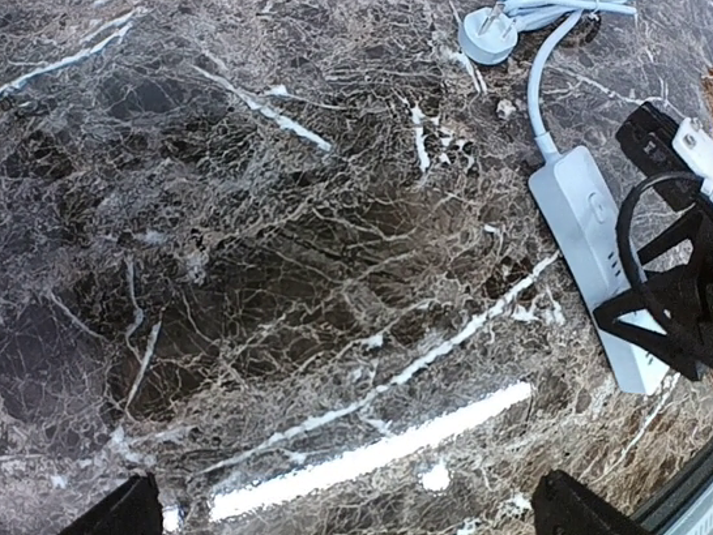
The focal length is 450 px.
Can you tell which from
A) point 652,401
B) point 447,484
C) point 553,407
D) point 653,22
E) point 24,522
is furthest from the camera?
point 653,22

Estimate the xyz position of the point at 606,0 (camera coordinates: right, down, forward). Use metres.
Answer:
(0.196, -0.207, 0.269)

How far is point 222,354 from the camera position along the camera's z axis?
0.203m

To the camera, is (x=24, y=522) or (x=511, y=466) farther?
(x=511, y=466)

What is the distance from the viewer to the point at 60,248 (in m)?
0.182

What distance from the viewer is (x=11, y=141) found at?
0.175 metres

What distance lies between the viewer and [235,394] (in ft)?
0.667

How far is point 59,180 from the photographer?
18.3cm

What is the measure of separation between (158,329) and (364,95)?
16.3 centimetres

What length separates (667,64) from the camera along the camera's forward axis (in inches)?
13.62

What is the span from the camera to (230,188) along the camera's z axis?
21.0cm

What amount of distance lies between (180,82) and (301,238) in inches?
4.06

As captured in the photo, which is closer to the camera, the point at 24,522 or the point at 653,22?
the point at 24,522

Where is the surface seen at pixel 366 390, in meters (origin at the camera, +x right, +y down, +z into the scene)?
(0.005, 0.063, 0.223)

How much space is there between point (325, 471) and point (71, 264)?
0.163 metres

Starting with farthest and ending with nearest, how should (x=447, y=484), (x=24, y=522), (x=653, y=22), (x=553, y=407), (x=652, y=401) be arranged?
(x=653, y=22) > (x=652, y=401) > (x=553, y=407) > (x=447, y=484) > (x=24, y=522)

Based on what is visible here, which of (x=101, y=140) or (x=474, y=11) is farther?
(x=474, y=11)

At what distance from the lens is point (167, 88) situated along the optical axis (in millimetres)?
203

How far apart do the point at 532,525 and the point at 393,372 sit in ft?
0.510

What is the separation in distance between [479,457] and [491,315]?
85mm

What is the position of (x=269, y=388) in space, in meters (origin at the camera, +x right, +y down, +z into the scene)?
(-0.042, 0.058, 0.209)

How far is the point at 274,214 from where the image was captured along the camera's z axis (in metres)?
0.216

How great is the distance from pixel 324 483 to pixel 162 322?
115 mm
